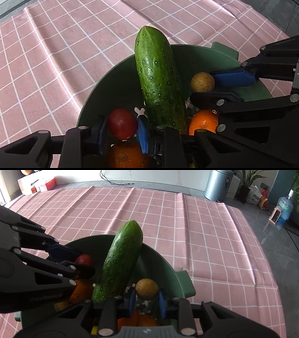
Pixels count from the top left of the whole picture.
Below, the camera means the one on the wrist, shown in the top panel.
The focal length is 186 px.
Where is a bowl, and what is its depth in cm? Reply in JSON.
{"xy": [197, 61], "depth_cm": 19.3}
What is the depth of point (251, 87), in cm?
16.2
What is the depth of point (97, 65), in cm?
27.7
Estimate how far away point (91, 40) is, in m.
0.309
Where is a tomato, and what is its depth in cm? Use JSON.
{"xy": [122, 123], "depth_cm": 15.2}
